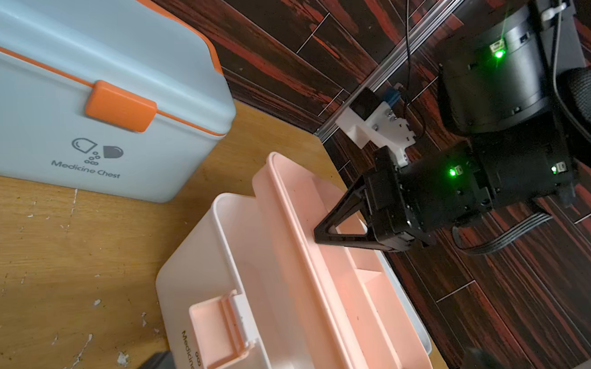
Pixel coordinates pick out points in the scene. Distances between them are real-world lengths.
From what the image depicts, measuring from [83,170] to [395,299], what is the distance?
0.34 meters

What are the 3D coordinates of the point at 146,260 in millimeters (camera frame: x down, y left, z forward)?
(78, 159, 332)

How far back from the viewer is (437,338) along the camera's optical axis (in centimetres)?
71.4

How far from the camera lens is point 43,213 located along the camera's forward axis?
0.29 m

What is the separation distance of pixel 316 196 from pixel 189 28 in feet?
0.81

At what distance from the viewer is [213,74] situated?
34.7 cm

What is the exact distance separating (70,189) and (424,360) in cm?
39.5

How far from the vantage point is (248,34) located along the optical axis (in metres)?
0.64

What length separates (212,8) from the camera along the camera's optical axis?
1.881 feet

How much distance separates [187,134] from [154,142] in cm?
3.2

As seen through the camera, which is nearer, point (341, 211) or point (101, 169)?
point (341, 211)

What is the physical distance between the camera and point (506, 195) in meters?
0.19

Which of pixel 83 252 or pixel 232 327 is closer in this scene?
pixel 232 327

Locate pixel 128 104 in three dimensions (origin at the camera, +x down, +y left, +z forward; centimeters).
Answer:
(-6.2, 13.9, 26.4)

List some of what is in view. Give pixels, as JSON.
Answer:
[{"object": "pink inner tray", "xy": [342, 292]}]

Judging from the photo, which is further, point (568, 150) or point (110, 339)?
point (110, 339)

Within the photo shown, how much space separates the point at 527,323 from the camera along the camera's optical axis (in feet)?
1.98

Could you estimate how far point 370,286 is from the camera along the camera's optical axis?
323 mm
